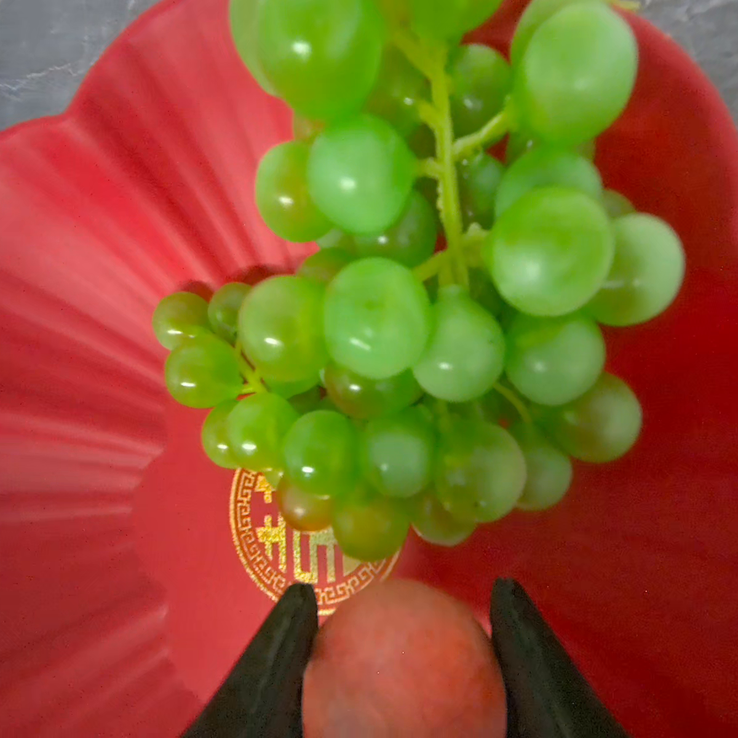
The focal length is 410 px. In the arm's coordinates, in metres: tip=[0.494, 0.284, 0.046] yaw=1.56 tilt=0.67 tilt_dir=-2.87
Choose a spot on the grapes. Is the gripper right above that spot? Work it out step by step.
Grapes: at (419, 333)
Spot straight below the gripper: (403, 603)
Gap right in the image ~ 0.010 m
Gap up in the image ~ 0.049 m
Image right, in the arm's axes = (cos(yaw), sin(yaw)) = (cos(1.56), sin(1.56)) = (0.011, 1.000)
Image up, in the arm's axes = (-sin(yaw), cos(yaw)) = (-1.000, 0.011)
Move = gap right * image right + gap up * image up = 0.010 * (0.011, 1.000) + 0.049 * (-1.000, 0.011) = (-0.049, 0.011) m
Target = tip + move = (0.494, 0.284) + (-0.049, 0.011) = (0.445, 0.295) m
Length of the move = sqrt((-0.049)**2 + 0.011**2) = 0.050 m
Lined up (within 0.02 m)? 0.050 >= 0.02, so no
